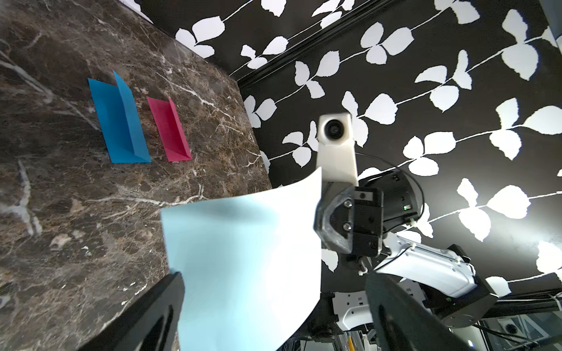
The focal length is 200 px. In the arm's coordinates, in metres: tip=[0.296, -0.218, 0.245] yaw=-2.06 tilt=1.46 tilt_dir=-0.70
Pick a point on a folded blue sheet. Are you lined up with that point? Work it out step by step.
Folded blue sheet: at (121, 121)
Spot straight below the gripper: (40, 340)
Offset right in the picture ≈ -0.079 m, after correcting for the viewing angle (in raw pixels, the point is right of the landing spot)
Offset up in the picture ≈ 0.232 m
Picture right, in the arm's axes = (cos(yaw), sin(yaw)) = (cos(-2.06), sin(-2.06)) = (-0.470, -0.883)
Picture up, in the arm's axes = (-sin(yaw), cos(yaw)) = (0.883, -0.470)
Move = offset right × picture right + offset up × picture up = -0.079 × (-0.470, -0.883) + 0.232 × (0.883, -0.470) = (0.242, -0.039) m
New position = tip + move = (0.296, -0.218) + (0.242, -0.039) = (0.538, -0.257) m
Length of the move = √(0.242² + (-0.039)²) = 0.245 m
Lined up (within 0.02 m)? 0.245 ≥ 0.02, so no
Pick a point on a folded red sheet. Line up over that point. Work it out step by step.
Folded red sheet: at (170, 131)
Spot straight below the gripper: (40, 340)
Offset right in the picture ≈ -0.019 m, after correcting for the viewing angle (in raw pixels, the point is right of the landing spot)
Offset up in the picture ≈ 0.298 m
Picture right, in the arm's axes = (cos(yaw), sin(yaw)) = (cos(-2.06), sin(-2.06)) = (-0.470, -0.883)
Picture up, in the arm's axes = (-sin(yaw), cos(yaw)) = (0.883, -0.470)
Move = offset right × picture right + offset up × picture up = -0.019 × (-0.470, -0.883) + 0.298 × (0.883, -0.470) = (0.272, -0.123) m
New position = tip + move = (0.296, -0.218) + (0.272, -0.123) = (0.568, -0.341) m
Length of the move = √(0.272² + (-0.123)²) = 0.299 m
Lined up before the move (within 0.02 m)? 0.299 ≥ 0.02, so no
